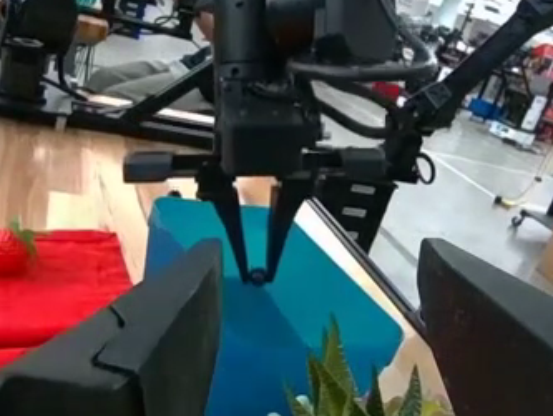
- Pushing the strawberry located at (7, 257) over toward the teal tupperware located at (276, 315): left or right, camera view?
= right
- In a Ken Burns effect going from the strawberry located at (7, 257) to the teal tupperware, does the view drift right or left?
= right
